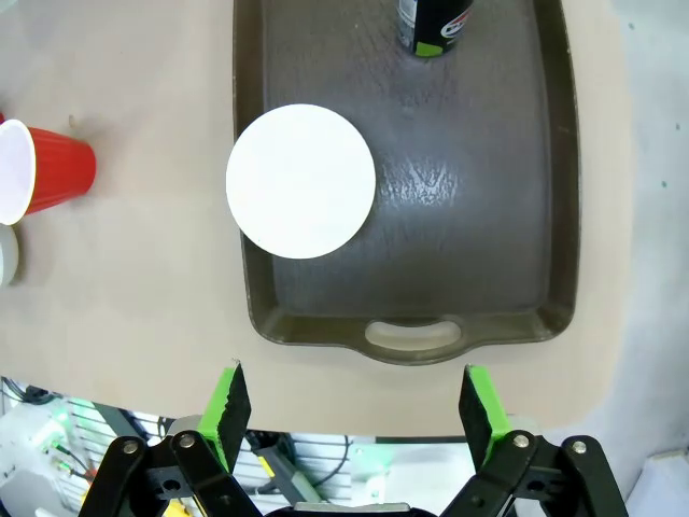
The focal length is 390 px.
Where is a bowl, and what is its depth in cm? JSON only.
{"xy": [303, 181], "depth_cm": 27.8}
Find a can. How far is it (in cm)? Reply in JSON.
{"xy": [431, 24], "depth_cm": 22.8}
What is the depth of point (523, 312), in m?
0.333
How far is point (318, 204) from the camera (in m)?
0.280
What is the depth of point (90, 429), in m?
0.624
